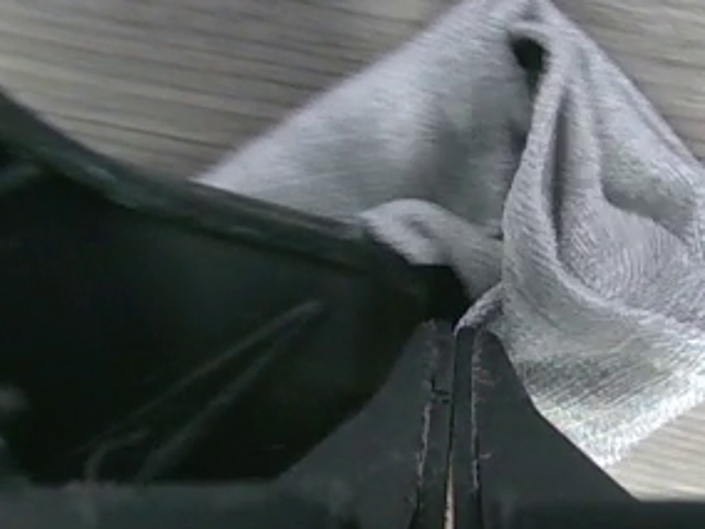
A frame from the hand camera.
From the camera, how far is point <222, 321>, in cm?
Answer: About 13.0 cm
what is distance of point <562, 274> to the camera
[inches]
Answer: About 5.2 in
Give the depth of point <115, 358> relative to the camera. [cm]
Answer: About 12.0 cm
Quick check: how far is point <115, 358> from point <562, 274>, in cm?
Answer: About 5.9 cm
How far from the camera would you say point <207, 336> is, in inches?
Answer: About 5.1 in
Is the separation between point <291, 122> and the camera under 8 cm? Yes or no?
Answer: No
